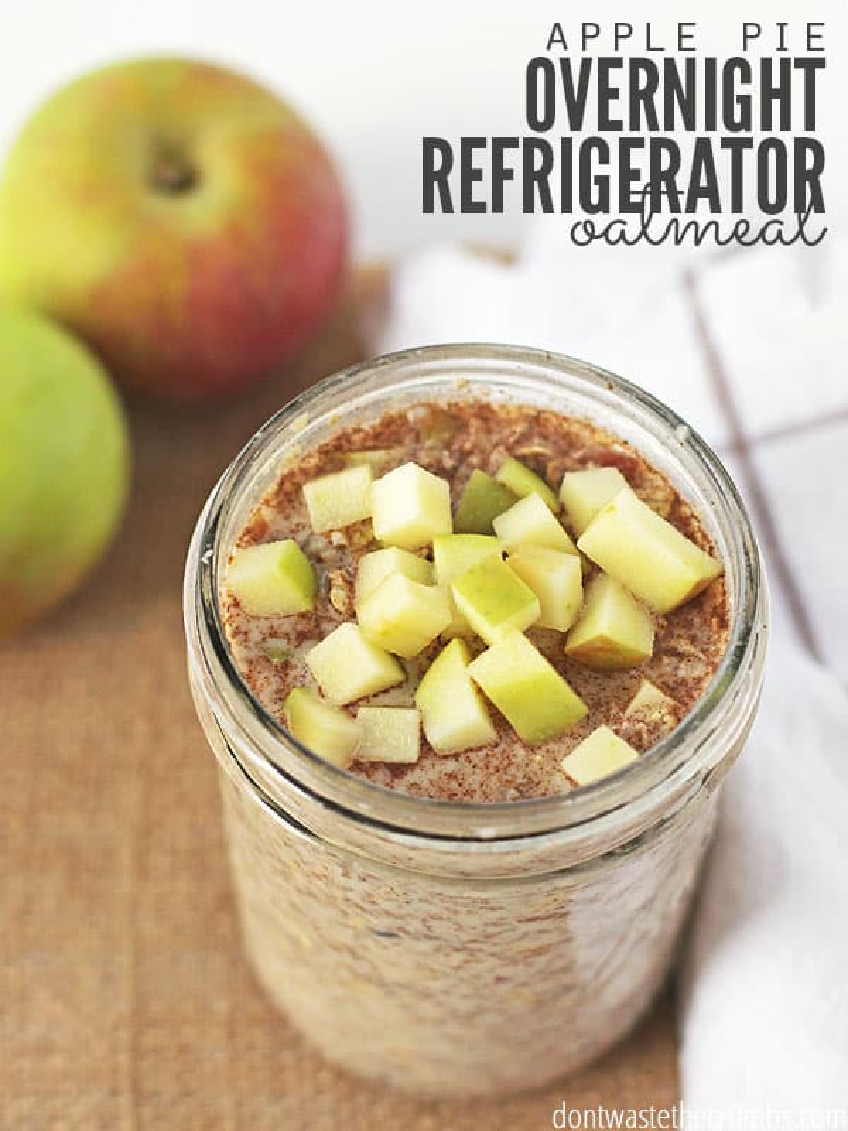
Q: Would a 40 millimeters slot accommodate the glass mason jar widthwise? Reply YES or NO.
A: NO
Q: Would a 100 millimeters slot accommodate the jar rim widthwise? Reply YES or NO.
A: YES
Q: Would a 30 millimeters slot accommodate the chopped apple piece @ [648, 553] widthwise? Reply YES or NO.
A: YES
